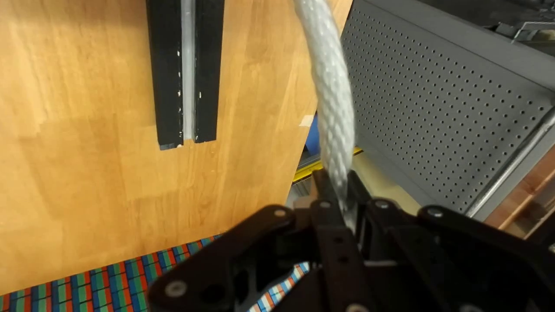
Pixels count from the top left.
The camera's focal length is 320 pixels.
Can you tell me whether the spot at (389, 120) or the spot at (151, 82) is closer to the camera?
the spot at (151, 82)
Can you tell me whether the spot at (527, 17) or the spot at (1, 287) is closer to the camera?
the spot at (1, 287)
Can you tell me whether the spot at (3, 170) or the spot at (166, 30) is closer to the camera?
the spot at (166, 30)
